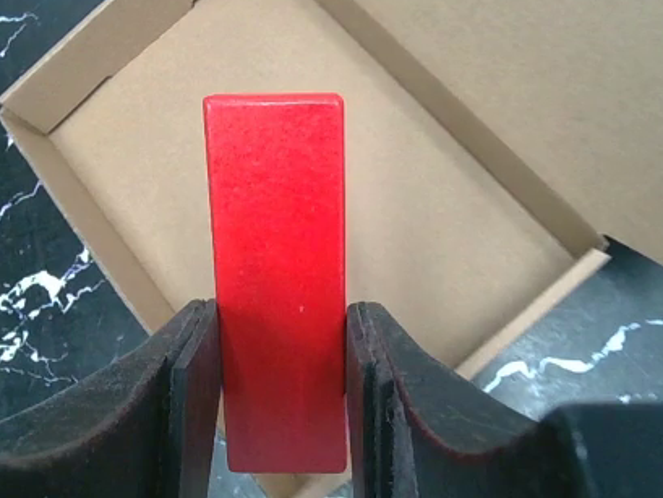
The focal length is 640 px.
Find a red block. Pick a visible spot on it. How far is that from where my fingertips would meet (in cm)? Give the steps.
Where the fingertips would meet: pixel (284, 316), depth ≈ 14.9 cm
Red block: pixel (273, 145), depth ≈ 12.9 cm
Ahead = object depth − fingertip depth = 12.9 − 14.9 = -2.0 cm
Right of the fingertips ≈ -0.1 cm
Down from the fingertips ≈ -3.7 cm
Distance = √(ahead² + right² + down²) = √((-2.0)² + (-0.1)² + (-3.7)²) = 4.2 cm
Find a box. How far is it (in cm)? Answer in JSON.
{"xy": [574, 47], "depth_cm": 18.9}
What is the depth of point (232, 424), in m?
0.145
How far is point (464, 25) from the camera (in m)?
0.210
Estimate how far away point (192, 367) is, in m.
0.110
